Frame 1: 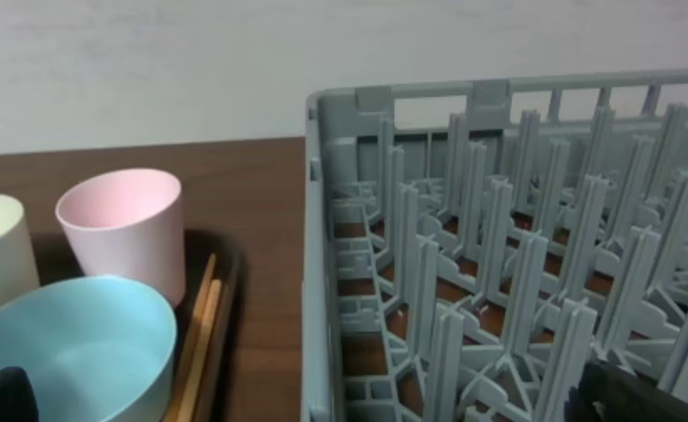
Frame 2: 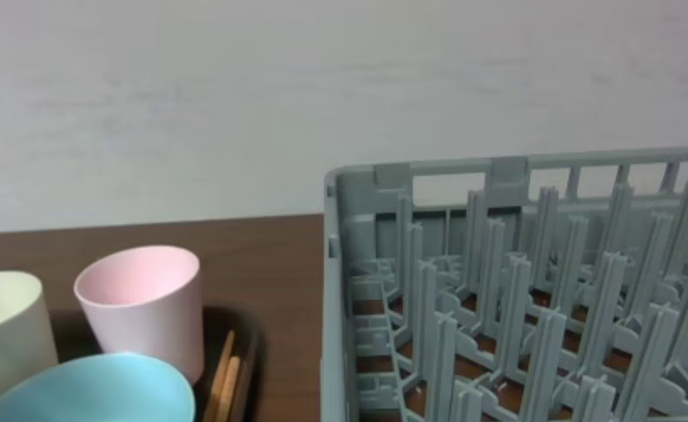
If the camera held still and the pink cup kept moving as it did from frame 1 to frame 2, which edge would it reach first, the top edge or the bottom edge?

the bottom edge

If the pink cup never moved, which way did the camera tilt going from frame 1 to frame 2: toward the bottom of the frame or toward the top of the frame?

toward the top of the frame

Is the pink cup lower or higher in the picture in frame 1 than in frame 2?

higher

